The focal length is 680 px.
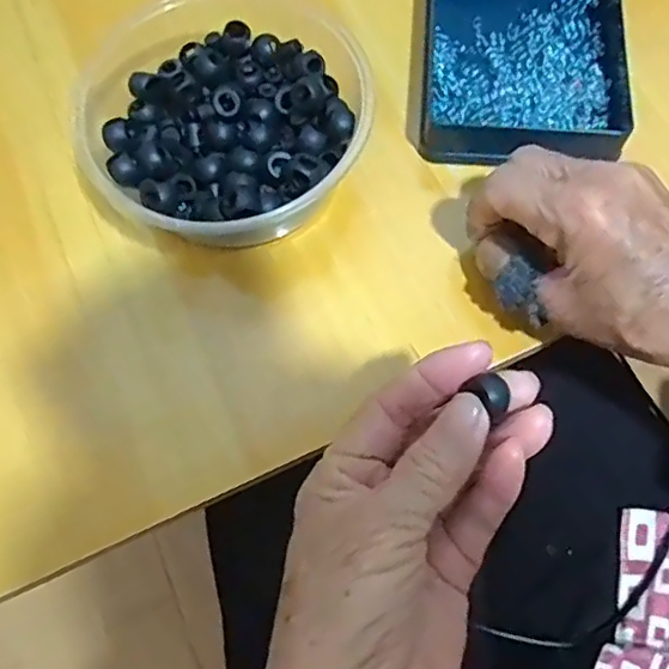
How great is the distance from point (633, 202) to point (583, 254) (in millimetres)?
29

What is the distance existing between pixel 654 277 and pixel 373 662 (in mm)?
179

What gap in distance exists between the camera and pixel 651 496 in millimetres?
363

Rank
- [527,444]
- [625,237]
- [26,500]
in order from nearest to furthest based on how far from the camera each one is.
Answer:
1. [527,444]
2. [625,237]
3. [26,500]

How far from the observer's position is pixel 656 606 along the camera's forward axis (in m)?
0.354

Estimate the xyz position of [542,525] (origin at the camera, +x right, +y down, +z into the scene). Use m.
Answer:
(0.118, 0.108, 0.385)

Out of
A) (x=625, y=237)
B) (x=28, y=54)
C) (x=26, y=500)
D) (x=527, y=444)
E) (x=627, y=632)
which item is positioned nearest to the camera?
(x=527, y=444)

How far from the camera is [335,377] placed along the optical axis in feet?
1.116

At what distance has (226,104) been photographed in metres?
0.351

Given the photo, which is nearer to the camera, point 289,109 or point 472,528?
point 472,528

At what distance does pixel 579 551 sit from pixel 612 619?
0.037 meters

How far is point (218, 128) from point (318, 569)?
0.231 meters

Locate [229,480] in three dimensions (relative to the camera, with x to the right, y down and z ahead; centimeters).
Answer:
(-4.9, 6.8, 32.3)

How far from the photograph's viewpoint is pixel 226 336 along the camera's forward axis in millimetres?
347

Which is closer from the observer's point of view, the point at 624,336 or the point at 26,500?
the point at 624,336

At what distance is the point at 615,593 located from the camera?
36.4 cm

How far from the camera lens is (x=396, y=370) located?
34.0cm

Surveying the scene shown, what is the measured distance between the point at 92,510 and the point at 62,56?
273mm

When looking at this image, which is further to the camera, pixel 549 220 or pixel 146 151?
pixel 146 151

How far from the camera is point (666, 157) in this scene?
1.229 feet

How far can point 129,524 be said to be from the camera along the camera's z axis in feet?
1.032

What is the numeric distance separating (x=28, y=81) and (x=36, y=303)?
14.5cm

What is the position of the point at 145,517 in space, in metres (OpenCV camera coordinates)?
(-0.086, 0.083, 0.316)
